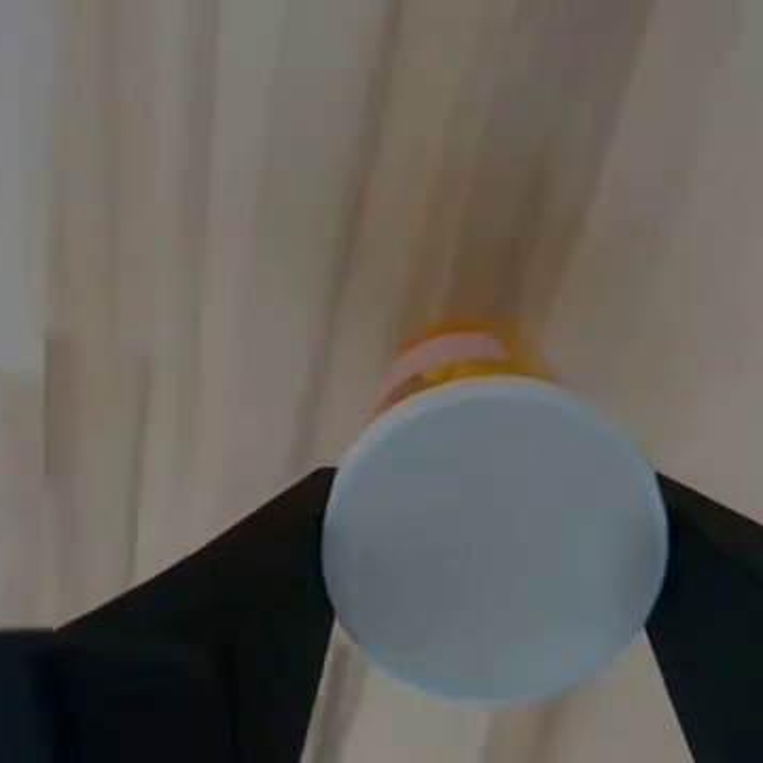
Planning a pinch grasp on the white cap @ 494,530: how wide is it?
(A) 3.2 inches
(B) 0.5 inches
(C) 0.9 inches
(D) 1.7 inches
D
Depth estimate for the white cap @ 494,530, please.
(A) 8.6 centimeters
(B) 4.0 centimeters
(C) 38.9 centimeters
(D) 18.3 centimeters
A
